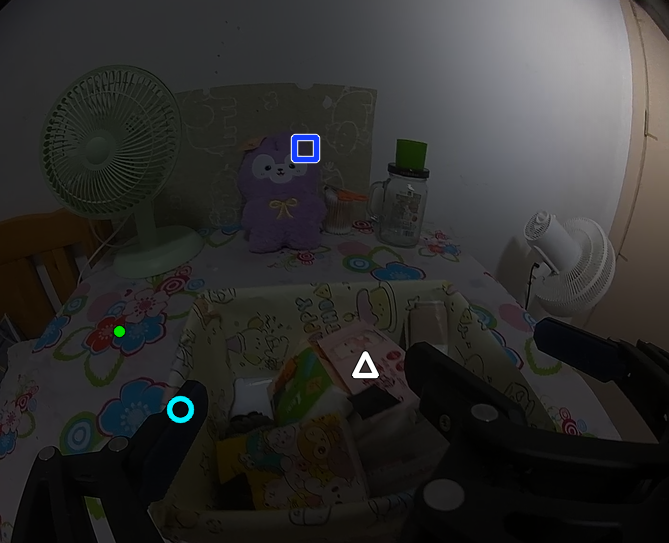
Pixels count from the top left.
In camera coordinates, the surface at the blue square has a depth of 48.1 cm.
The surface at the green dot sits 27.3 cm from the camera.
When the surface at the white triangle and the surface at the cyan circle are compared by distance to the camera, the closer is the surface at the cyan circle.
